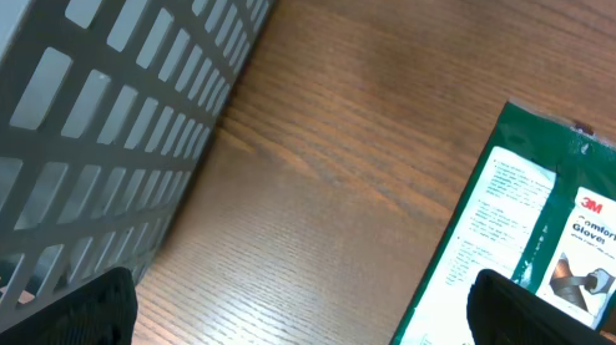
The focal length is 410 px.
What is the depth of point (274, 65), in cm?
36.0
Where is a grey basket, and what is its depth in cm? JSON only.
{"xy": [72, 86], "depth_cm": 13.3}
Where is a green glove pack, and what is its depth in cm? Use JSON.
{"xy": [565, 196], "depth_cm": 31.2}
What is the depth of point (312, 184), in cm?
34.4
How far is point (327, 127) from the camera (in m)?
0.348
